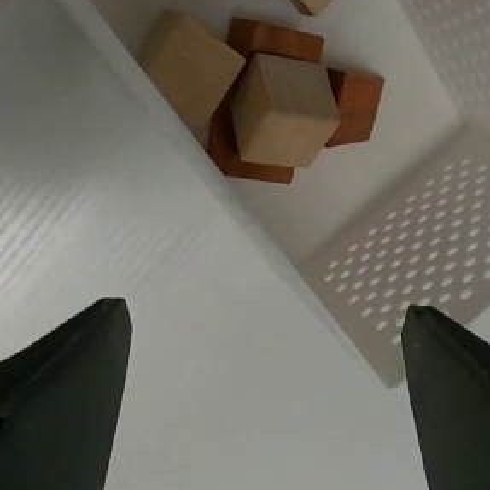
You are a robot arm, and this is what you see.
Input: Need depth of the white perforated tray at [485, 164] from the camera. I need it in centimetres.
Output: 30.7 cm
Input: Width across the pale block at [284, 105], please. I need it in centimetres.
Output: 4.1 cm
